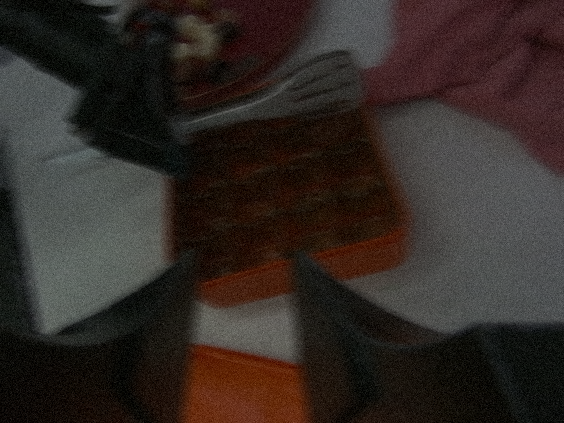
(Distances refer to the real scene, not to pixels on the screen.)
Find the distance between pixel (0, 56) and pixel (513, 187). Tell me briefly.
I get 0.870 m.
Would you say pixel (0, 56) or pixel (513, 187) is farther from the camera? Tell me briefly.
Probably pixel (0, 56).
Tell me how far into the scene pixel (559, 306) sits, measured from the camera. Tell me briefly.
Around 0.266 m.
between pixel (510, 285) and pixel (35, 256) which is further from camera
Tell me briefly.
It's pixel (35, 256).
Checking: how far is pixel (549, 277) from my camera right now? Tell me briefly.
Somewhere near 0.275 m.
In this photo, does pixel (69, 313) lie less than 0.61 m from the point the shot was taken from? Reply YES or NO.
YES.
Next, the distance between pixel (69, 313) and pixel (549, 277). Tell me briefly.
About 0.418 m apart.
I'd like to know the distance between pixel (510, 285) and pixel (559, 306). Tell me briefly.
My estimate is 0.028 m.
